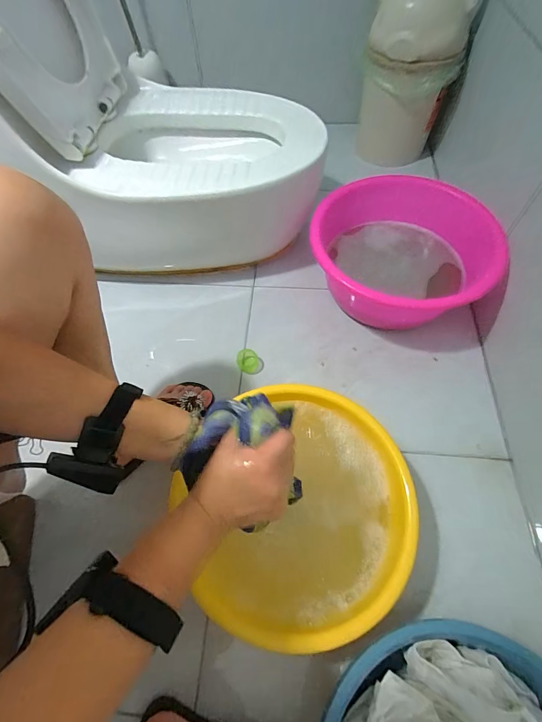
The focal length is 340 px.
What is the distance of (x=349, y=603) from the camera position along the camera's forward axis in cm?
44.9

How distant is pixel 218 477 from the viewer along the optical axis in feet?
1.033

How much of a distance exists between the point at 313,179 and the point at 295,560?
27.95 inches

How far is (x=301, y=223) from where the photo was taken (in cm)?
84.1

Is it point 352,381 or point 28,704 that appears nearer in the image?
point 28,704

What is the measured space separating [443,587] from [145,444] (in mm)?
517

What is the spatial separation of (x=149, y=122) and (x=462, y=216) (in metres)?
0.778

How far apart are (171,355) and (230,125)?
57.2cm

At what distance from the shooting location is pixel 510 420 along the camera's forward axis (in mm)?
704

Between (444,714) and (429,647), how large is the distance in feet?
0.213

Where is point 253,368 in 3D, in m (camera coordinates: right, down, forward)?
(-0.038, 0.017, 0.737)

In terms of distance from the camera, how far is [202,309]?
0.833m

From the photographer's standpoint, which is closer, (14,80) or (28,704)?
(28,704)

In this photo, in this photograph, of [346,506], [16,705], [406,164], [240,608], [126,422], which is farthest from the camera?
[406,164]

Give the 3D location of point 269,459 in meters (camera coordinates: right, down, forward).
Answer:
(-0.002, 0.094, 0.319)

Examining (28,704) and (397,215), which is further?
(397,215)

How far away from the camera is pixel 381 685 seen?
429mm

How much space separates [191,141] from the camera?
0.844m

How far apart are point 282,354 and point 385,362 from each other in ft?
0.740

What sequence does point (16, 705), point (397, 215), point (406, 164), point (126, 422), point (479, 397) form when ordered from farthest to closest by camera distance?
point (406, 164), point (397, 215), point (479, 397), point (126, 422), point (16, 705)

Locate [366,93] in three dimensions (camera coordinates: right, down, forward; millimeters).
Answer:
(257, -725, 914)

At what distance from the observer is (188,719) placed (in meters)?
0.459

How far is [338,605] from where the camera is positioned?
0.450 meters
